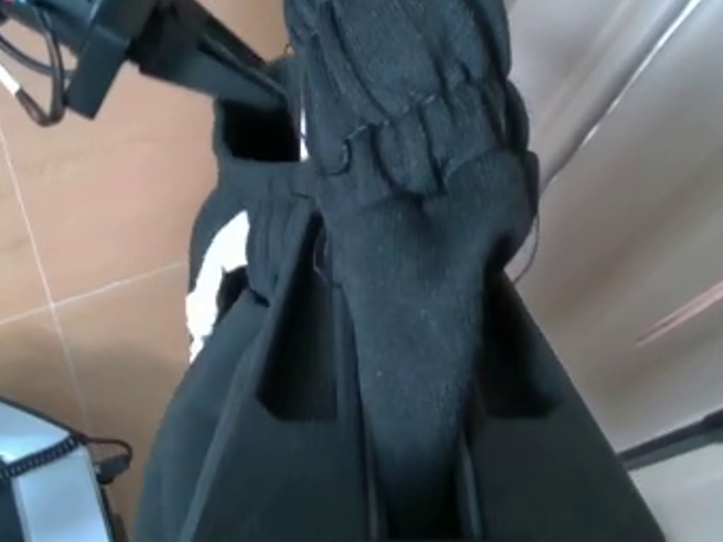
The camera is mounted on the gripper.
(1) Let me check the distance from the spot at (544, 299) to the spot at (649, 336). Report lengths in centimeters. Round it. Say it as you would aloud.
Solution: twenty-four centimetres
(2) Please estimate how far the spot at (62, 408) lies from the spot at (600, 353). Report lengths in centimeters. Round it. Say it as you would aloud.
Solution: ninety-three centimetres
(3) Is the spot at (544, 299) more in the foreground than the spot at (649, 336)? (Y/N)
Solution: N
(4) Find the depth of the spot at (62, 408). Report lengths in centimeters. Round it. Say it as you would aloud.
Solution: one hundred twenty centimetres
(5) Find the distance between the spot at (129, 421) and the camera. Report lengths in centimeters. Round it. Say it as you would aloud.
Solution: one hundred twenty-two centimetres
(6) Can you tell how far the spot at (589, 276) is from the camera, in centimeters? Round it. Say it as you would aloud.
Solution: one hundred ten centimetres
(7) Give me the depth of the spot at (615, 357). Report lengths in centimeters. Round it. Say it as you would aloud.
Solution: one hundred thirteen centimetres
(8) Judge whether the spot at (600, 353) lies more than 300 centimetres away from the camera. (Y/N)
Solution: N
